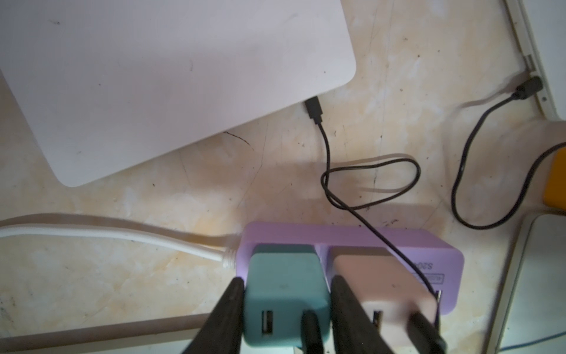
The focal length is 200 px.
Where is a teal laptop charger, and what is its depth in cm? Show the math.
Location: (285, 294)
Endpoints: (244, 295), (329, 296)
Size in the image = √((329 - 244)² + (296 - 295)²) = 85 px
Physical size ≈ 3.7 cm
Distance = focal length × physical size / size in the image = 200 × 3.7 / 85 = 8.7 cm
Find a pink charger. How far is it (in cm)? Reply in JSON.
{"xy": [382, 281], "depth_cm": 9.8}
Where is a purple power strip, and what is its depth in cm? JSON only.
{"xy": [337, 234], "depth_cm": 14.3}
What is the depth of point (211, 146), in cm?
14.6
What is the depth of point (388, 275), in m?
0.103
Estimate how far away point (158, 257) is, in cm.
15.6
